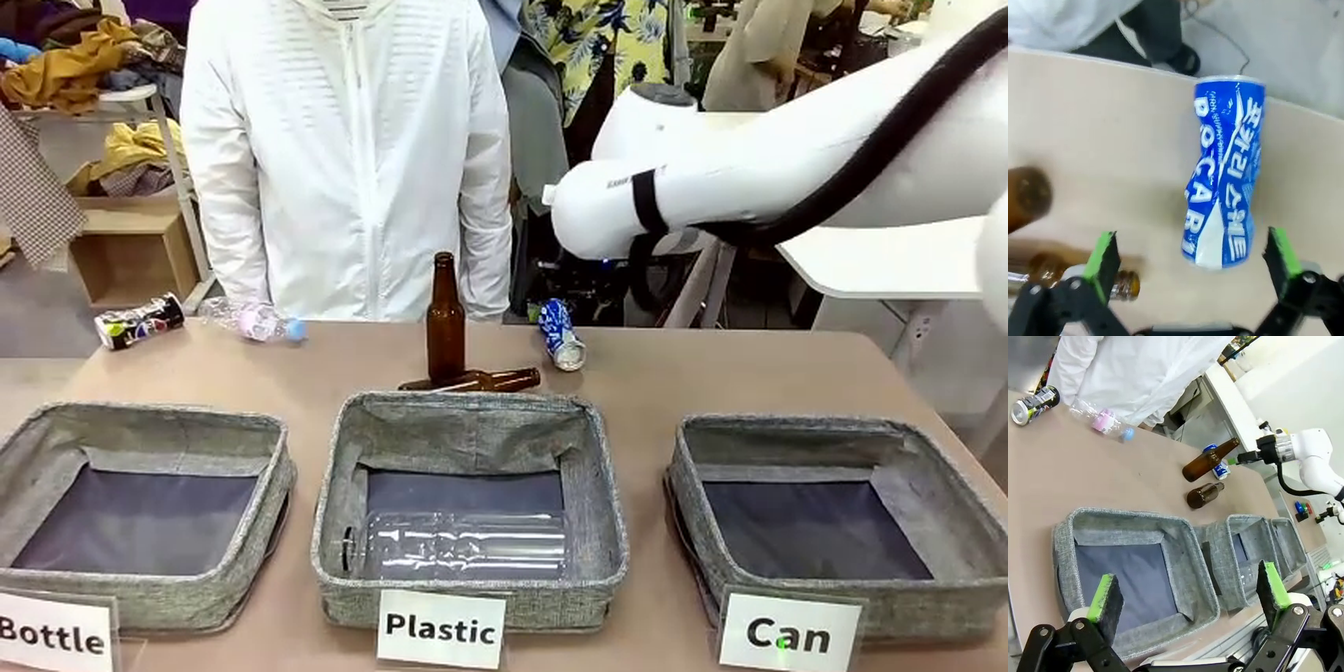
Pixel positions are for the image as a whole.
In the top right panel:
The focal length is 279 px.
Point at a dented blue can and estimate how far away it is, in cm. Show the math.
Pixel: (1222, 175)
Opposite edges: (1214, 268), (1232, 76)
Span in the image = sqrt((1232 - 1214)**2 + (268 - 76)**2) = 193 px
True span ~ 12.9 cm
Depth = focal length * true span / span in the image = 279 * 12.9 / 193 = 18.6 cm
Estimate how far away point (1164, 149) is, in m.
0.234
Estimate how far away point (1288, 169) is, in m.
0.222
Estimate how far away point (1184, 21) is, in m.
1.093
